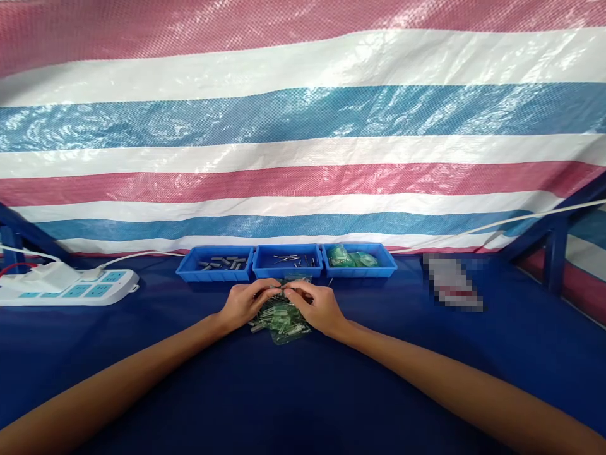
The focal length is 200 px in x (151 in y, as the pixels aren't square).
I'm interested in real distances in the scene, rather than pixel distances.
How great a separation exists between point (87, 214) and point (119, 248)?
0.147 meters

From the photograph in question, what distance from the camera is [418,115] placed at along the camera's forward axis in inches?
11.57

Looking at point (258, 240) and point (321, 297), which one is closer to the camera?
point (321, 297)

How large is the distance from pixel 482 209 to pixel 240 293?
1.689 ft

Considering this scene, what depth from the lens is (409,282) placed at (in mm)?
562

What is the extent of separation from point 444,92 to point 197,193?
0.422 meters

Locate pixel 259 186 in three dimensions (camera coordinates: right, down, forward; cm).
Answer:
(-8.1, -10.1, 36.3)

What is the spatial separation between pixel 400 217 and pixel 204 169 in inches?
15.73

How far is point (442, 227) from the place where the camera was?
1.480ft

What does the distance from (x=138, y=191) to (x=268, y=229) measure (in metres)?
0.268

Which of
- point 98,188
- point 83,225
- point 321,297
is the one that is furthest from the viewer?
point 83,225

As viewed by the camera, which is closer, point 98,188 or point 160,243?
point 98,188

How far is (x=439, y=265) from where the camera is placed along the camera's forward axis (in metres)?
0.486

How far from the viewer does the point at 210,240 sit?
1.523 ft

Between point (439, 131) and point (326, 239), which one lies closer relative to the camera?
point (439, 131)

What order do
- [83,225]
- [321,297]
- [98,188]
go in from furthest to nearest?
1. [83,225]
2. [98,188]
3. [321,297]

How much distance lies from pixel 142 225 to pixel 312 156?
0.404 meters

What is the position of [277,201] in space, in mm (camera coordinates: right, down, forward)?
(-51, -67, 386)

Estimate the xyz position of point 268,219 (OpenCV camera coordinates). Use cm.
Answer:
(-7.5, -2.3, 41.9)

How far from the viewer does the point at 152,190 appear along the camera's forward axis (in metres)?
0.355

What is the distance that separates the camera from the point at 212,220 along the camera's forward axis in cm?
42.3

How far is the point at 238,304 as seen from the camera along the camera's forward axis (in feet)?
0.973

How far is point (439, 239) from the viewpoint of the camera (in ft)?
1.573
